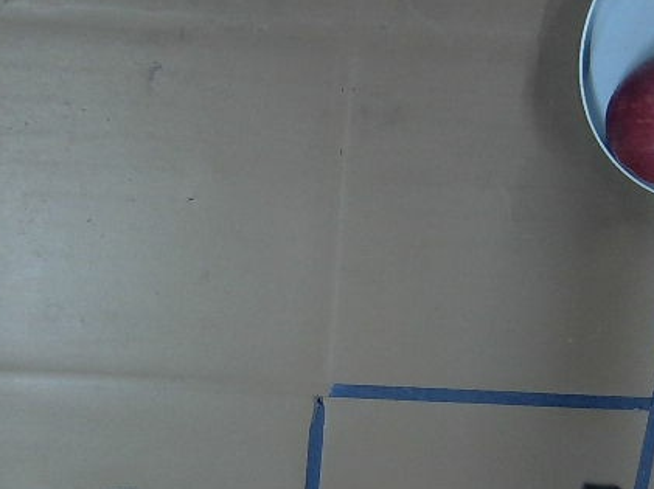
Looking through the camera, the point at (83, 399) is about 489 millimeters away.
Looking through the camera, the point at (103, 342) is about 479 millimeters away.
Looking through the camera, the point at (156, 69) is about 437 millimeters away.
